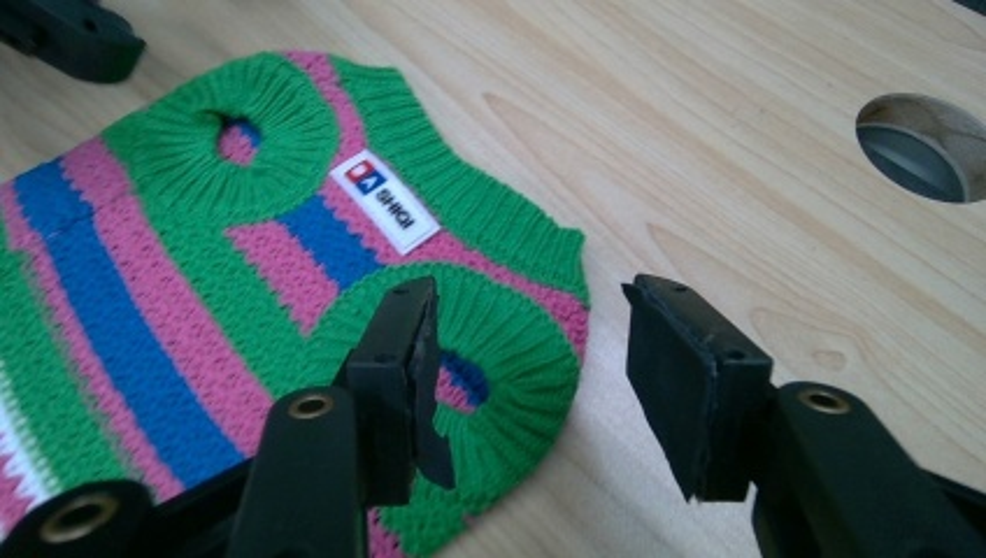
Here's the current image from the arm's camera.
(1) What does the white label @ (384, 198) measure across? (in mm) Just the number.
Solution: 14
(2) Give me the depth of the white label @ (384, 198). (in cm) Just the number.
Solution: 15
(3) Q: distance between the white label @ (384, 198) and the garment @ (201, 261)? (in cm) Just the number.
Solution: 5
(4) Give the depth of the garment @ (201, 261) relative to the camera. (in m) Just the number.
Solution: 0.14
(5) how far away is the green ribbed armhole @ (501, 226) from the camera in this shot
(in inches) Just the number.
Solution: 6
